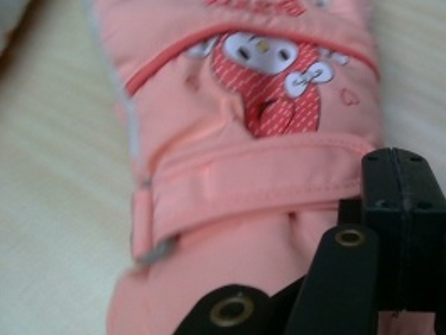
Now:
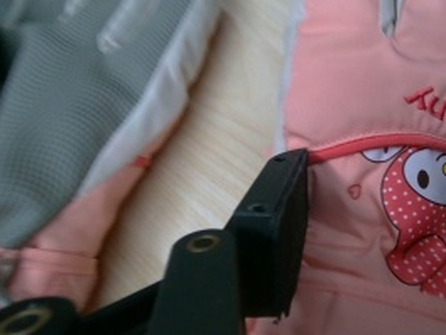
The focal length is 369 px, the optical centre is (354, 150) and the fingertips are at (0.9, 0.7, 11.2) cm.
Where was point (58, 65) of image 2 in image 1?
out of view
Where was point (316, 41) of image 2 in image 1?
out of view
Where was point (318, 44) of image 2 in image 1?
out of view
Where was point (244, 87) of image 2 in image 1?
[69, 38]
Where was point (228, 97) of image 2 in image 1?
[55, 46]
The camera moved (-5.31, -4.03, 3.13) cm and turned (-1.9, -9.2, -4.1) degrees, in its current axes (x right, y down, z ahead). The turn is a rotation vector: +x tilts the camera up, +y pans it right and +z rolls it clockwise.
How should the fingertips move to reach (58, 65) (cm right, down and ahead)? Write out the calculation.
Same point in image 1: out of view, so can't triangulate
Estimated depth ≈ 14.4 cm
Right of the camera ≈ -11.7 cm
Down from the camera ≈ -3.4 cm
From the fingertips = (right, down, depth) - fingertips = (-11.7, -3.4, 14.4) - (0.9, 0.7, 11.2) = (-12.6, -4.1, 3.2) cm
Would the fingertips close on that exact spot? no
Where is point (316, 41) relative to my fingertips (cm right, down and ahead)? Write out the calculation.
Same point in image 1: out of view, so can't triangulate
Estimated depth ≈ 12.8 cm
Right of the camera = (x - centre x) × depth / focal length = (316 - 354) × 12.8 / 369 = -1.3 cm
Down from the camera = (y - centre y) × depth / focal length = (41 - 150) × 12.8 / 369 = -3.8 cm
From the fingertips = (right, down, depth) - fingertips = (-1.3, -3.8, 12.8) - (0.9, 0.7, 11.2) = (-2.2, -4.5, 1.6) cm
Would the fingertips close on that exact spot? no
